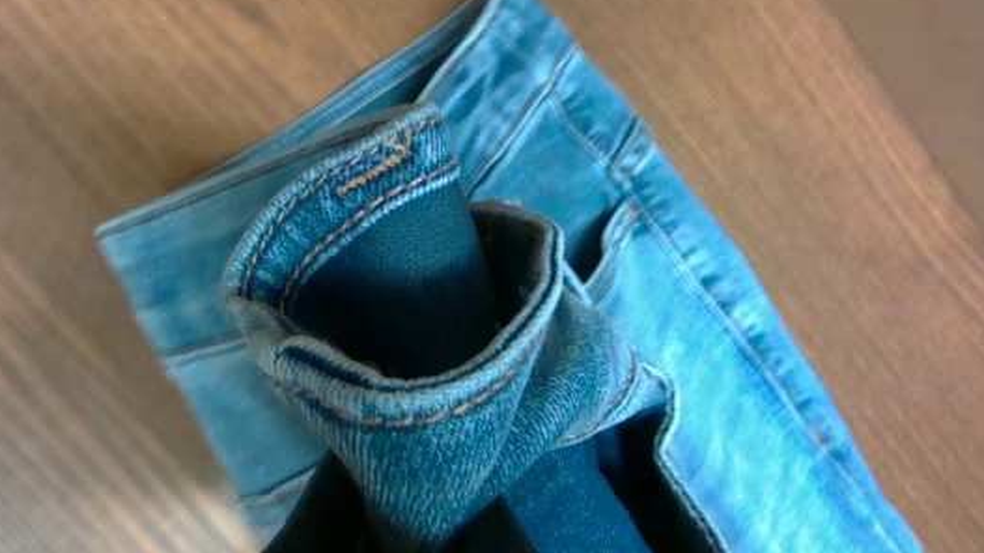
TCP to the denim located at (639, 339) along tool axis: 143 mm.
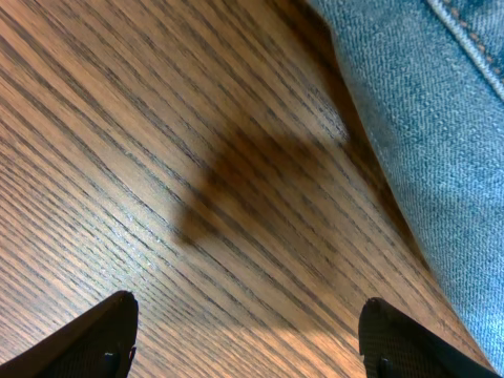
TCP to the denim along tool axis: 21 mm.
